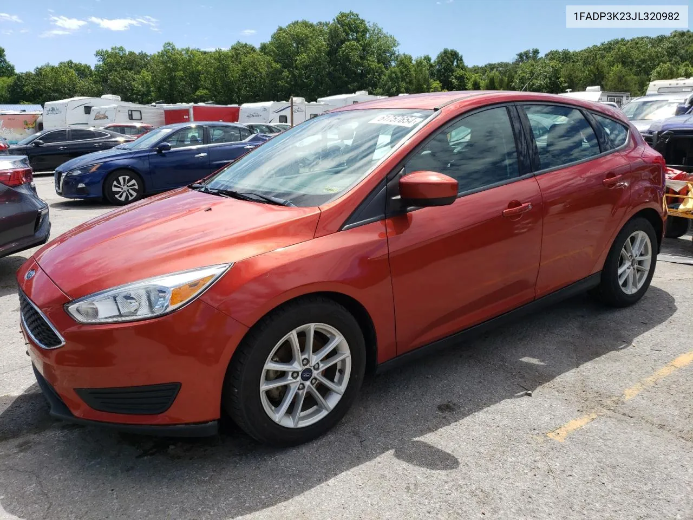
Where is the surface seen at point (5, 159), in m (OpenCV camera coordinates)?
(-3.27, -0.96, 5.24)

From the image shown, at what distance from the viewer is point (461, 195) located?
3014 mm

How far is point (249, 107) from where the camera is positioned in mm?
31062

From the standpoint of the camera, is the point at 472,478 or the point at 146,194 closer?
the point at 472,478

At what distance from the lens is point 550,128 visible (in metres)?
3.57

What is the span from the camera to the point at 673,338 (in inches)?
148

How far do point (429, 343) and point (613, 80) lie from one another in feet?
223

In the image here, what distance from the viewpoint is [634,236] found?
161 inches

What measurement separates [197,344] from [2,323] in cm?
296

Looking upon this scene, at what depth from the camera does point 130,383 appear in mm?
2207

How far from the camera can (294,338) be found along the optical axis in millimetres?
2424

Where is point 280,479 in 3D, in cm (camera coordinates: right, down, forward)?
(-29, 94, 235)

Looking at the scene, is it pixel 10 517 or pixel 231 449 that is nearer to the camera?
pixel 10 517

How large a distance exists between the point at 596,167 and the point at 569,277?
2.52 feet

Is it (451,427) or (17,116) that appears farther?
(17,116)

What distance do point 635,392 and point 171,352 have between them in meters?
2.51

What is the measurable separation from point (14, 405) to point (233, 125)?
909 centimetres

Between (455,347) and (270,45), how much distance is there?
7472cm

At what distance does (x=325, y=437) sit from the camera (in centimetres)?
265

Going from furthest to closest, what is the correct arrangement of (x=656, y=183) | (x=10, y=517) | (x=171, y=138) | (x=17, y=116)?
(x=17, y=116), (x=171, y=138), (x=656, y=183), (x=10, y=517)

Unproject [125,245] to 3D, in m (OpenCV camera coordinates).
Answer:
(-1.02, -0.07, 2.53)

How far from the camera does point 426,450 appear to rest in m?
2.54

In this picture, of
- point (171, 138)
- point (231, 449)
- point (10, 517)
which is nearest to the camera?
point (10, 517)
